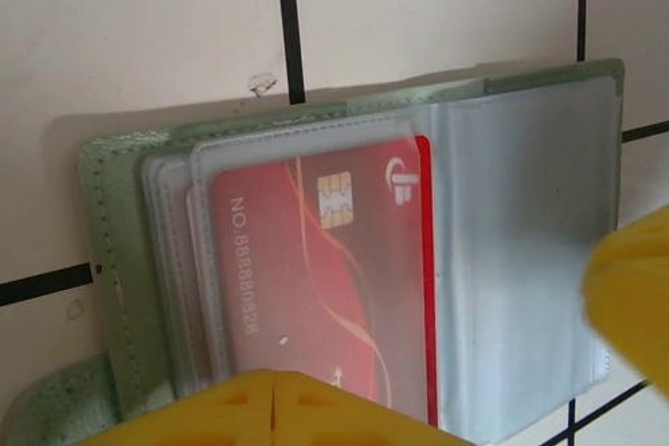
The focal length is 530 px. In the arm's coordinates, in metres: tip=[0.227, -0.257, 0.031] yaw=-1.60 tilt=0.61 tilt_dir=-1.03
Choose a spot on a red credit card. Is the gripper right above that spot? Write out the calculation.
Red credit card: at (324, 235)
Spot straight below the gripper: (238, 365)
Gap right in the picture ≈ 0.019 m
Gap up in the picture ≈ 0.024 m
Picture right, in the arm's axes = (cos(yaw), sin(yaw)) = (cos(-1.60), sin(-1.60)) = (-0.029, -1.000)
Picture up, in the arm's axes = (-sin(yaw), cos(yaw)) = (1.000, -0.029)
Move = gap right × picture right + gap up × picture up = 0.019 × (-0.029, -1.000) + 0.024 × (1.000, -0.029) = (0.023, -0.020) m
New position = tip + move = (0.227, -0.257) + (0.023, -0.020) = (0.250, -0.277) m
Distance to move = √(0.023² + (-0.020)²) = 0.030 m
Lined up (within 0.02 m)? 0.030 ≥ 0.02, so no
